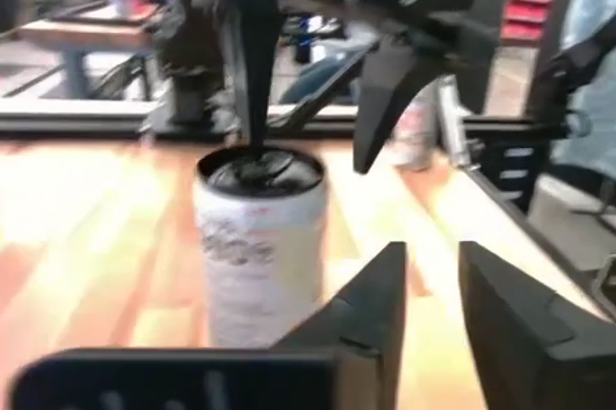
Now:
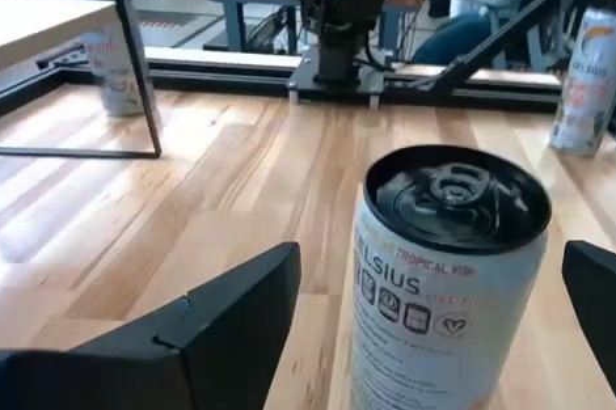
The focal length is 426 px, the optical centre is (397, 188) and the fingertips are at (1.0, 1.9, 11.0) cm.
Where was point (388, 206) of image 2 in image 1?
[217, 182]
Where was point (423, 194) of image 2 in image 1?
[242, 171]
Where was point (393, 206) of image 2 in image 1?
[221, 182]
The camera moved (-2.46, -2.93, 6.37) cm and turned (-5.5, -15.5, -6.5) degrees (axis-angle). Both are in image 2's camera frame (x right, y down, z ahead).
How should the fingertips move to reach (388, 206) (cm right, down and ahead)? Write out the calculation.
Same point in image 1: (217, 182)
Lens distortion: small
Without the rotation = (217, 182) rotated by (5.5, 15.5, 6.5) degrees = (345, 130)
Parallax in y = 130 - 206 = -76 px
Pixels from centre = 130 - 188 = -58 px
Depth = (focal length * move down - pixels from centre * move ahead) / parallax = (426 * (-2.93) - (-58) * 6.37) / (-76) = (-1248.18 - (-369.46)) / (-76) = -878.72 / (-76) = 11.6 cm
Right of the camera = (x - centre x) * depth / focal length = (388 - 397) * 11.6 / 426 = -0.2 cm
Down from the camera = (y - centre y) * depth / focal length = (206 - 188) * 11.6 / 426 = 0.5 cm
From the fingertips = (right, down, depth) - fingertips = (-0.2, 0.5, 11.6) - (1.0, 1.9, 11.0) = (-1.2, -1.4, 0.6) cm
Is that point where the fingertips would close? maybe
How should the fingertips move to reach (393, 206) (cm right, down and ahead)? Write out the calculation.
Same point in image 1: (221, 182)
Lens distortion: small
Without the rotation = (221, 182) rotated by (5.5, 15.5, 6.5) degrees = (348, 130)
Parallax in y = 130 - 206 = -76 px
Pixels from centre = 130 - 188 = -58 px
Depth = (focal length * move down - pixels from centre * move ahead) / parallax = (426 * (-2.93) - (-58) * 6.37) / (-76) = (-1248.18 - (-369.46)) / (-76) = -878.72 / (-76) = 11.6 cm
Right of the camera = (x - centre x) * depth / focal length = (393 - 397) * 11.6 / 426 = -0.1 cm
Down from the camera = (y - centre y) * depth / focal length = (206 - 188) * 11.6 / 426 = 0.5 cm
From the fingertips = (right, down, depth) - fingertips = (-0.1, 0.5, 11.6) - (1.0, 1.9, 11.0) = (-1.1, -1.4, 0.6) cm
Is that point where the fingertips would close? maybe
